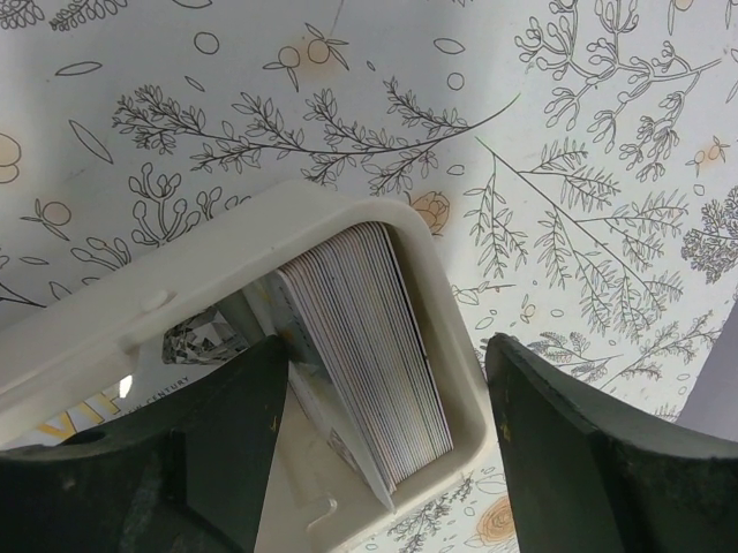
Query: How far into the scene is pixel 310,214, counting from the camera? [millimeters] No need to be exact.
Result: 118 mm.
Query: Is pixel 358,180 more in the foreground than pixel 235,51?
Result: No.
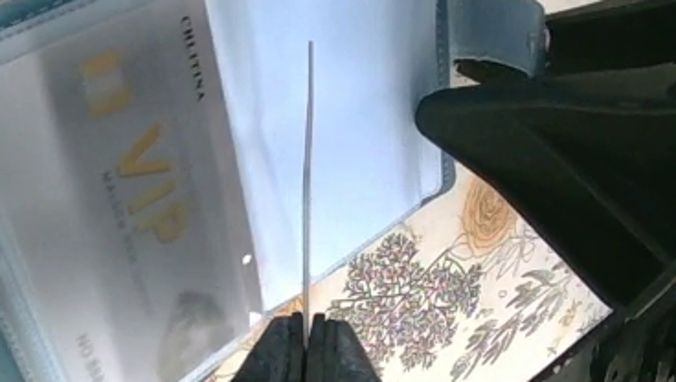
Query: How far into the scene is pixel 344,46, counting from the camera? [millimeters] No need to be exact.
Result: 200 mm.
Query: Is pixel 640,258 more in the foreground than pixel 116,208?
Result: No.
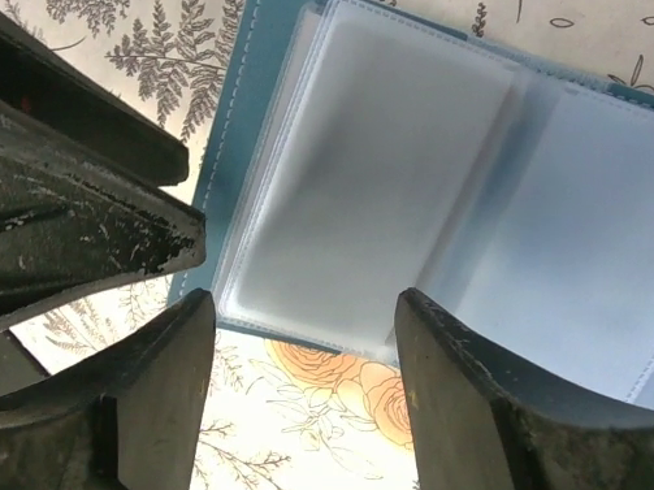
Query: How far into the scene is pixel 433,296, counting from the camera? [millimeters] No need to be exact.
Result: 168 mm.
